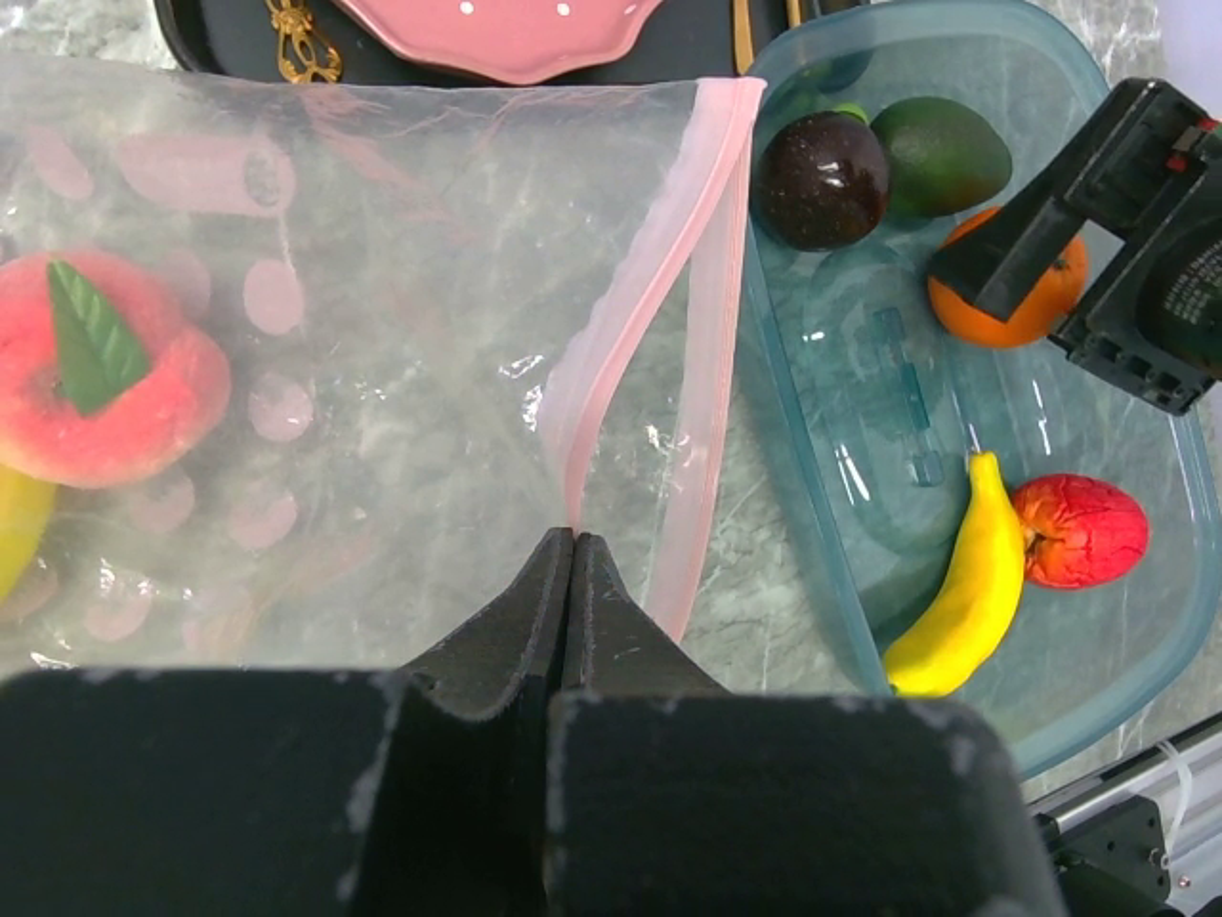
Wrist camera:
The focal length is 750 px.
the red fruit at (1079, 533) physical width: 6.4 centimeters
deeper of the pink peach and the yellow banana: The yellow banana
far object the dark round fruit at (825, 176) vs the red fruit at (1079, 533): The red fruit
